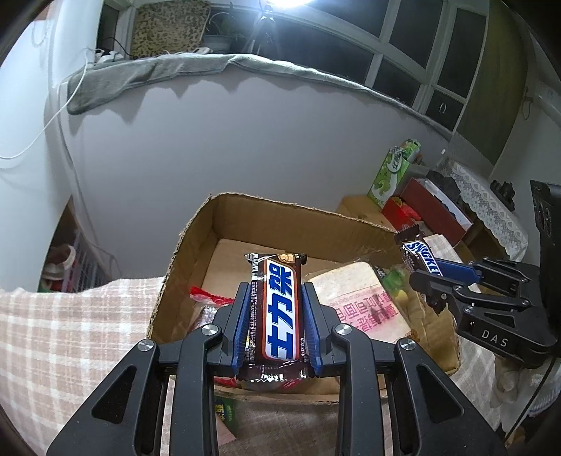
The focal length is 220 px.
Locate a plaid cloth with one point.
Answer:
(70,316)

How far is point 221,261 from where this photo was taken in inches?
8.69

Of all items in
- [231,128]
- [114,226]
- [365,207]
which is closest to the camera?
[231,128]

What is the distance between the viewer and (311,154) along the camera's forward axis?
2.088 feet

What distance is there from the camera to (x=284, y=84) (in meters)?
0.446

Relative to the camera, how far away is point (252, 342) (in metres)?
0.087

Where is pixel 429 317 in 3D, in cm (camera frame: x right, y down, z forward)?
(17.0, 9.4, 18.3)

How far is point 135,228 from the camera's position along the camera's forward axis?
1.913ft

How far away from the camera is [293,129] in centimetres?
55.2

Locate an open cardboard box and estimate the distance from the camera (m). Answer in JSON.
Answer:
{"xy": [245, 210], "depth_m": 0.218}

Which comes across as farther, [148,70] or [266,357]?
[148,70]

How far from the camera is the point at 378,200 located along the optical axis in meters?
0.845

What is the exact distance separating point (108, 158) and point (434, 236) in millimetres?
774

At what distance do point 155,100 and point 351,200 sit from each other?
0.773 m

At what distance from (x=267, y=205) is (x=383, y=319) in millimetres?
156

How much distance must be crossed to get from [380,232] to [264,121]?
43.0 centimetres

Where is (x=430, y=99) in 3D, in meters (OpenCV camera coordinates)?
(1.433, -1.247, 1.336)

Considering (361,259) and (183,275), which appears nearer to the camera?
(183,275)

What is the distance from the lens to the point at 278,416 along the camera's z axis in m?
0.130
